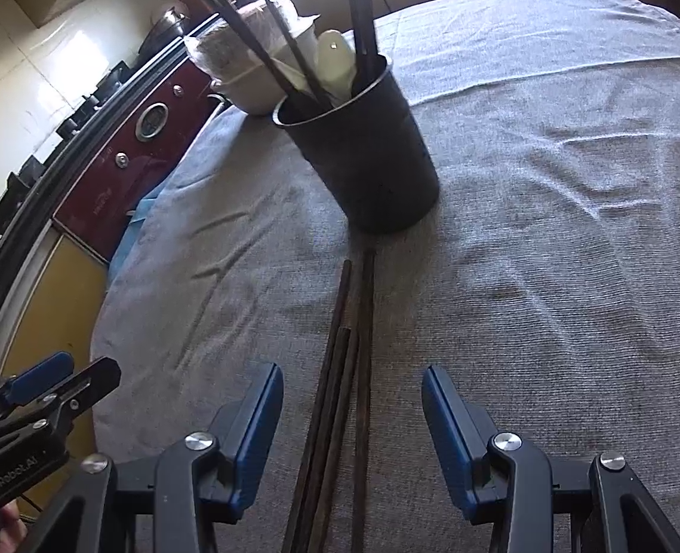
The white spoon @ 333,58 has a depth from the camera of 21.7 cm.
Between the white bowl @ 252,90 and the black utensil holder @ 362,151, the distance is 34.1 cm.
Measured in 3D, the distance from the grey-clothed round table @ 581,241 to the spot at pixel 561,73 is 20.2 cm.
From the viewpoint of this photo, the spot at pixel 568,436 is 13.3 cm away.
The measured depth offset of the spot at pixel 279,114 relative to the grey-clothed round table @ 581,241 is 3.9 cm.
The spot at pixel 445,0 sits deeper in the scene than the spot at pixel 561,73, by 24.8 cm.
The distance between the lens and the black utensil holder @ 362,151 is 20.1 cm.
